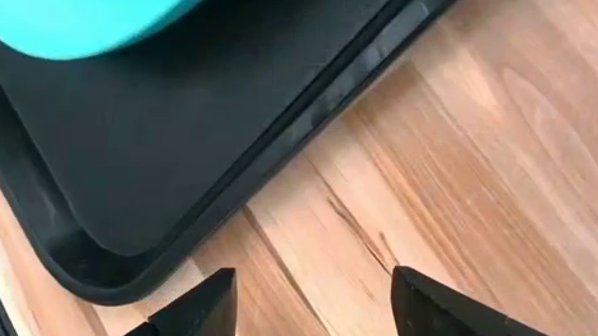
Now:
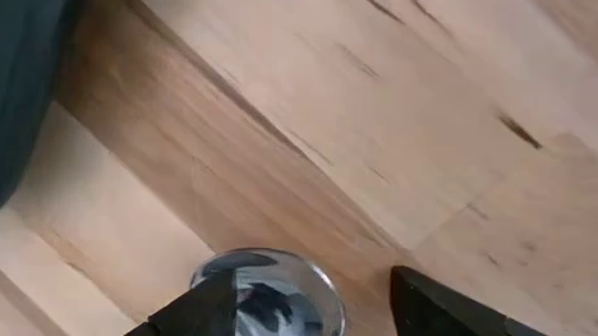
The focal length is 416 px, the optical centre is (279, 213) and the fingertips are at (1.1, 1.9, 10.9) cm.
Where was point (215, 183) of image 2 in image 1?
[266, 324]
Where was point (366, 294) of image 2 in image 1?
out of view
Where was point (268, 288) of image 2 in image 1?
out of view
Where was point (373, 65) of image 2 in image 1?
[372, 291]
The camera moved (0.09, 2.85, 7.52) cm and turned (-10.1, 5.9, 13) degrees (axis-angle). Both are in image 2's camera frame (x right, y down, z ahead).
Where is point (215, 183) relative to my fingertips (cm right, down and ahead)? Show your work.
Same point in image 1: (266, 324)
Lens distortion: small
Without the rotation = (266, 324) rotated by (10.1, -5.9, -13) degrees = (241, 254)
Shift in y = 254 - 183 = 71 px
Pixels from centre = 254 - 213 = 41 px
Depth = (focal length · move down - pixels from centre · move ahead) / shift = (416 · 2.85 - 41 · 7.52) / 71 = (1185.6 - 308.32) / 71 = 877.28 / 71 = 12.4 cm
Right of the camera = (x - centre x) · depth / focal length = (215 - 279) · 12.4 / 416 = -1.9 cm
Down from the camera = (y - centre y) · depth / focal length = (183 - 213) · 12.4 / 416 = -0.9 cm
From the fingertips = (right, down, depth) - fingertips = (-1.9, -0.9, 12.4) - (1.1, 1.9, 10.9) = (-3.0, -2.8, 1.5) cm
Between the fingers? no
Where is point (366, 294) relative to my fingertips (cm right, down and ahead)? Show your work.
Same point in image 1: out of view, so can't triangulate
Estimated depth ≈ 11.8 cm
Right of the camera = (x - centre x) · depth / focal length = (366 - 279) · 11.8 / 416 = 2.5 cm
Down from the camera = (y - centre y) · depth / focal length = (294 - 213) · 11.8 / 416 = 2.3 cm
From the fingertips = (right, down, depth) - fingertips = (2.5, 2.3, 11.8) - (1.1, 1.9, 10.9) = (1.4, 0.4, 0.9) cm
Between the fingers? maybe
